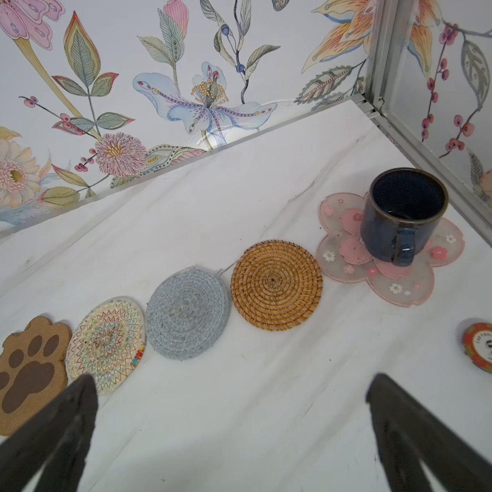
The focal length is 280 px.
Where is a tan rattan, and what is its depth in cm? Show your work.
Location: (276, 284)
Opposite edges: (231, 276), (321, 294)
Apparent span = sqrt((321 - 231)^2 + (294 - 276)^2) = 92 px
True span ≈ 10.7 cm
Depth = focal length * true span / apparent span = 280 * 10.7 / 92 = 32.6 cm
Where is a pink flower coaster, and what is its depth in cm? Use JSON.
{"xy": [396, 281], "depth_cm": 29.4}
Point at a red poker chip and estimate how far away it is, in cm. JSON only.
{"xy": [491, 349], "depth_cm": 23.8}
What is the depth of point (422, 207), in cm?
27.6
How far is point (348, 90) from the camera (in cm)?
50.1
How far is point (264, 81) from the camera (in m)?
0.466
